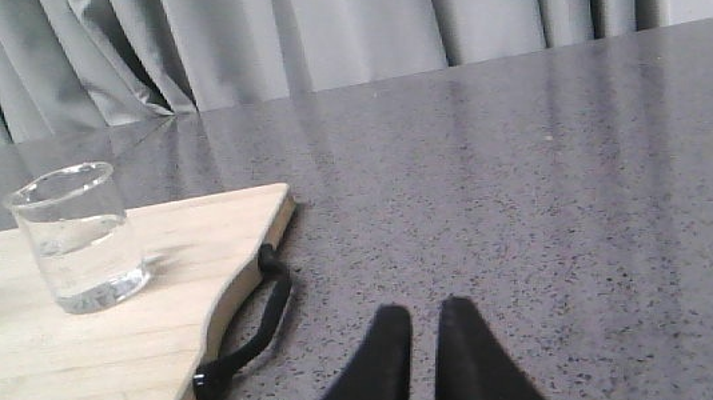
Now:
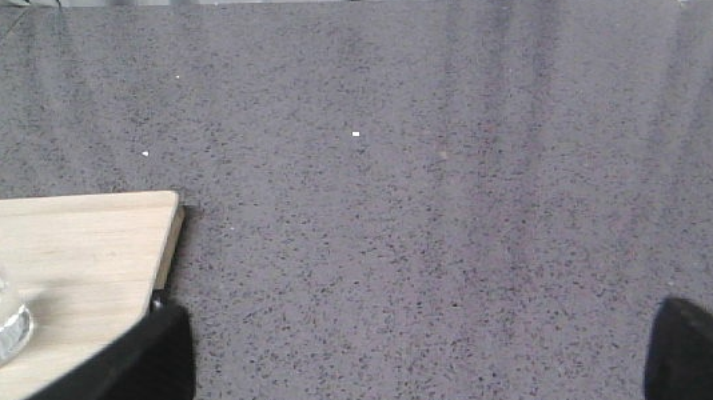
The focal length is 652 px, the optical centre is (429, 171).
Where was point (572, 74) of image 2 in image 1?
[677, 70]
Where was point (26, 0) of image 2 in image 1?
[170, 110]
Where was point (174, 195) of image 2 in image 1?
[285, 185]
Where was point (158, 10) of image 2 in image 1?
[280, 100]
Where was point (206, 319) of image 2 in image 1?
[314, 270]
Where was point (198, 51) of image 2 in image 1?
[312, 116]
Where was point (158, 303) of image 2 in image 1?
[266, 254]
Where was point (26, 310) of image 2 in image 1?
[143, 265]
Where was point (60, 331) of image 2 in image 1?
[173, 277]
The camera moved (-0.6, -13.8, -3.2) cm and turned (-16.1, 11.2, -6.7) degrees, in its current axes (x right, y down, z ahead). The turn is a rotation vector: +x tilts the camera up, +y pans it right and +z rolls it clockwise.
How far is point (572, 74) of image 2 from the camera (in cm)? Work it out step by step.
Same point in image 1: (677, 70)
Lens distortion: small
With the camera's turn undone = (677, 70) rotated by (16.1, -11.2, 6.7) degrees = (574, -96)
Disparity in y = -96 - 74 = -170 px
Pixels from centre = -96 - 171 = -267 px
Depth = (focal length × move down - pixels from centre × move ahead) / disparity = (652 × (-13.8) - (-267) × (-3.2)) / (-170) = (-8997.6 - 854.4) / (-170) = -9852 / (-170) = 58.0 cm
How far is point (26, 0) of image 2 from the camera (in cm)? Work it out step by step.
Same point in image 1: (170, 110)
Lens distortion: small
With the camera's turn undone = (170, 110) rotated by (16.1, -11.2, 6.7) degrees = (0, -149)
Disparity in y = -149 - 0 = -149 px
Pixels from centre = -149 - 171 = -320 px
Depth = (focal length × move down - pixels from centre × move ahead) / disparity = (652 × (-13.8) - (-320) × (-3.2)) / (-149) = (-8997.6 - 1024) / (-149) = -10021.6 / (-149) = 67.3 cm
